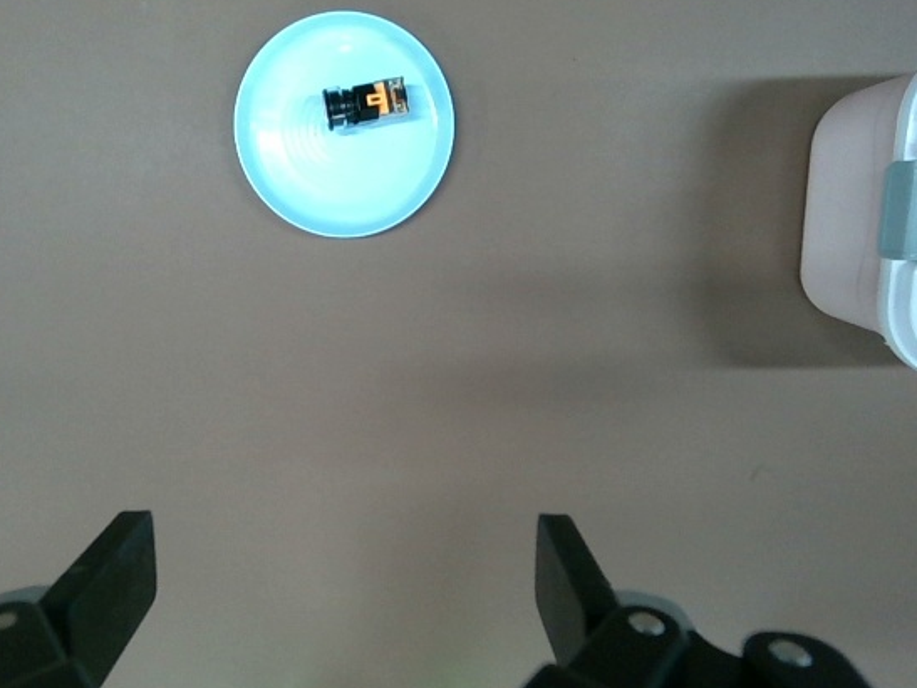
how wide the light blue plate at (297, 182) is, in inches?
About 7.4 inches
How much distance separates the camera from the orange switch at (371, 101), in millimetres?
About 524 millimetres
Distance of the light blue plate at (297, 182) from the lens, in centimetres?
About 56.7 centimetres
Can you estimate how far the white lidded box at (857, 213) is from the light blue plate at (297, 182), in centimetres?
About 44.4 centimetres
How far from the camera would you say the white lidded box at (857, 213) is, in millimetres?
About 489 millimetres
